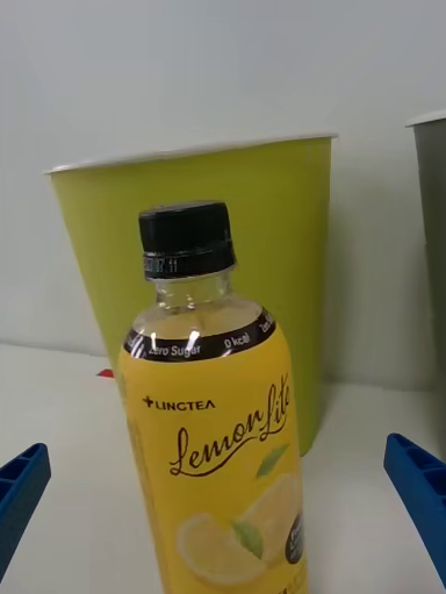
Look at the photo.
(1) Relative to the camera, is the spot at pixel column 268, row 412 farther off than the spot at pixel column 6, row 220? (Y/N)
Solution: N.
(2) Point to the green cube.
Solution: I'd need a view that shows the green cube, and this one doesn't.
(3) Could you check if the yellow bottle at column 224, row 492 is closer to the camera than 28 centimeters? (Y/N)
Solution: Y.
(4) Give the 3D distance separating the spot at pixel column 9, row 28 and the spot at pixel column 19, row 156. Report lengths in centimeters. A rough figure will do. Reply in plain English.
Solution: ~13 centimeters
